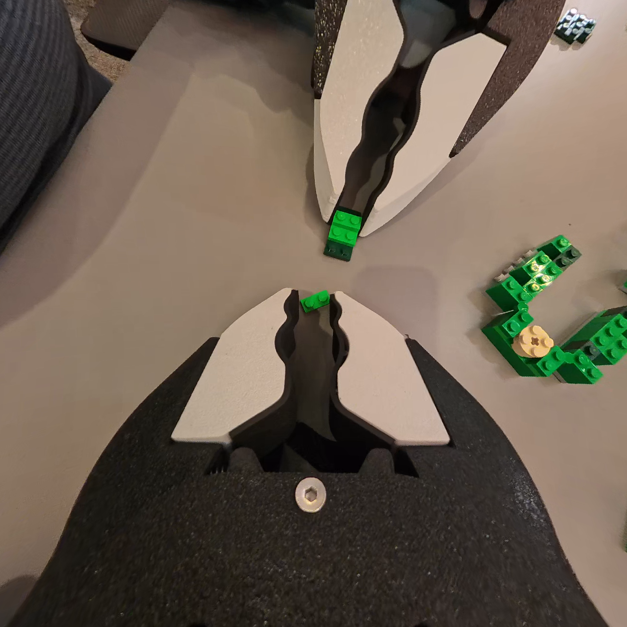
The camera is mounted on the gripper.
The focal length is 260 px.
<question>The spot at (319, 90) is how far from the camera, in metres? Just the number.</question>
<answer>0.117</answer>
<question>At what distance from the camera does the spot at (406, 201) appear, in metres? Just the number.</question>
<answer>0.139</answer>
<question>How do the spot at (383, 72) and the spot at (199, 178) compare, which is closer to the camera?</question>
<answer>spot at (383, 72)</answer>
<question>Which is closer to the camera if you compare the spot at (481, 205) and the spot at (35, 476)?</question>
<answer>spot at (35, 476)</answer>
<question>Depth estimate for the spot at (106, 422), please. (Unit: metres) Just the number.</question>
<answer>0.132</answer>
